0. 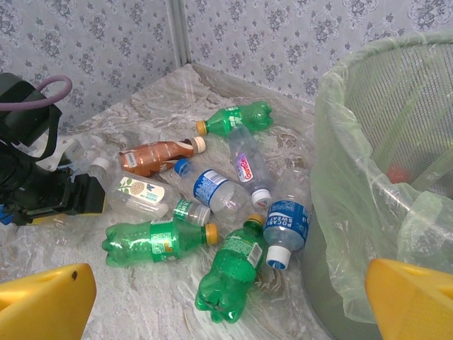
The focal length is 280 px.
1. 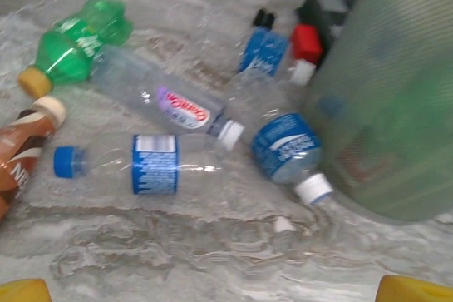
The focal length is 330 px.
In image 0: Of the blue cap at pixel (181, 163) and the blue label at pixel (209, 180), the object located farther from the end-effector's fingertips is the blue cap.
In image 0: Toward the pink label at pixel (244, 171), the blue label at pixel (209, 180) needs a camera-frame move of 2 inches right, 1 inch up and 1 inch forward.
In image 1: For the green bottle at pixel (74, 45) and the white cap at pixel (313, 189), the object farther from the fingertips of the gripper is the green bottle.
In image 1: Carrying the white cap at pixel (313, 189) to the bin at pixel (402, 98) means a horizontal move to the right in the frame.
